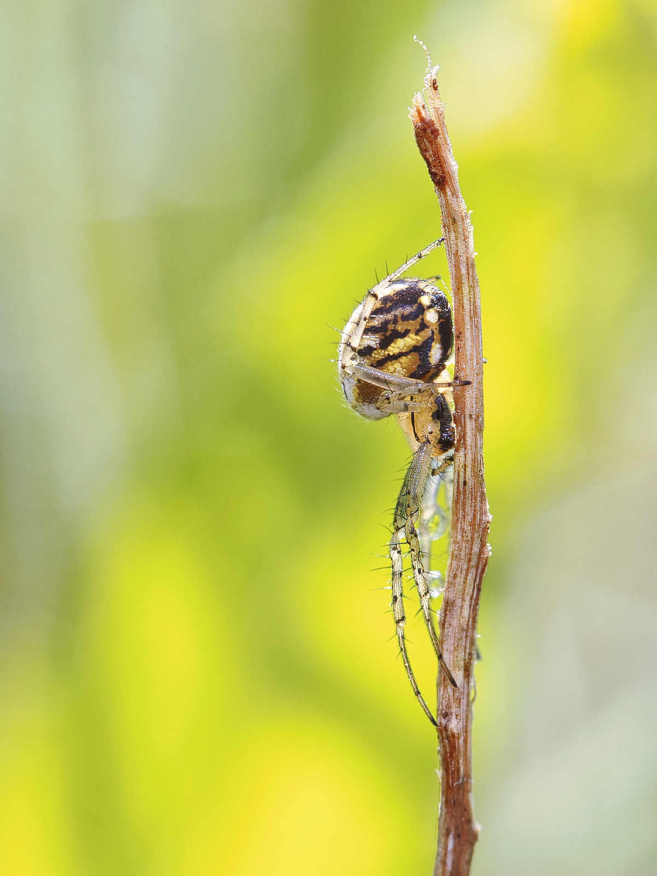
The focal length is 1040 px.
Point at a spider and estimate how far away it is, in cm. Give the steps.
Location: (418, 399)
Edge pixels: (397, 270), (432, 722)
Span in pixels = sqrt((432 - 397)**2 + (722 - 270)**2) = 453 px
Real span ~ 1.3 cm
Depth = focal length * real span / span in pixels = 1040 * 1.3 / 453 = 3.0 cm
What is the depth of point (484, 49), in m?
0.04
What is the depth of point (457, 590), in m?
0.02
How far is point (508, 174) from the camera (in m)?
0.04
